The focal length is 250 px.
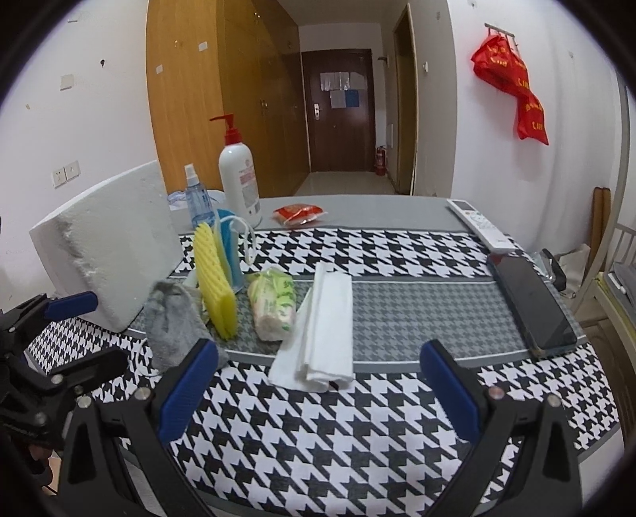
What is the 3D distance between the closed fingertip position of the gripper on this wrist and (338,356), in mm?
51

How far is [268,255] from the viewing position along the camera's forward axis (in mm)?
329

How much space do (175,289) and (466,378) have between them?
217mm

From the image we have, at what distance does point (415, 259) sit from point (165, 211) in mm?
348

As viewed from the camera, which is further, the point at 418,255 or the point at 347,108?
the point at 347,108

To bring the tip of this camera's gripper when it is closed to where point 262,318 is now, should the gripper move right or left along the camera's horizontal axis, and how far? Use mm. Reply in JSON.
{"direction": "left", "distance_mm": 45}

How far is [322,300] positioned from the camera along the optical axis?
0.691 feet

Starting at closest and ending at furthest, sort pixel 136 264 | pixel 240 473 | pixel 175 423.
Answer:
1. pixel 175 423
2. pixel 240 473
3. pixel 136 264

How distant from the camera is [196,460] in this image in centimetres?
11.7

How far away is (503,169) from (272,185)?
1813 mm

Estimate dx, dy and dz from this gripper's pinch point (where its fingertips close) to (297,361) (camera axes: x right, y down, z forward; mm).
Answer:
(-18, 37, 58)

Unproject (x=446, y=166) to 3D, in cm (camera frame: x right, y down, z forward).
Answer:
(72.9, -58.9, 115.3)

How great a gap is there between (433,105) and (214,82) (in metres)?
1.355

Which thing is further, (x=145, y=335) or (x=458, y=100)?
(x=458, y=100)

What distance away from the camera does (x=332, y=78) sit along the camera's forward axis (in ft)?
9.157

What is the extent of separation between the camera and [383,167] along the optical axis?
10.947ft

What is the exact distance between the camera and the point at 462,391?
0.219 feet

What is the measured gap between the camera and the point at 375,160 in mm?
3491

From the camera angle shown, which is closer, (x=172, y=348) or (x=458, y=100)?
(x=172, y=348)

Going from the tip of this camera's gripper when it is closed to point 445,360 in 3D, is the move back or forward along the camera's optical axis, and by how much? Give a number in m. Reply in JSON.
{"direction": "back", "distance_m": 0.044}

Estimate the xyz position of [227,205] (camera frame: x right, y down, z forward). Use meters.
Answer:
(-0.146, -0.105, 0.365)

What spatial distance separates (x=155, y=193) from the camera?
0.862ft

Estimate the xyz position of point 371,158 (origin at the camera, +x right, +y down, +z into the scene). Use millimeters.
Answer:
(837, -1766, 3475)

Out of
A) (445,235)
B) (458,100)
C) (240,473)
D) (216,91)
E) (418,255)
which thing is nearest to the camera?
(240,473)

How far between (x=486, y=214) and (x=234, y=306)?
1.473 meters

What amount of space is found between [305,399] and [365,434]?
0.170 ft

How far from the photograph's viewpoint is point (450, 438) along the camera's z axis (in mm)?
121
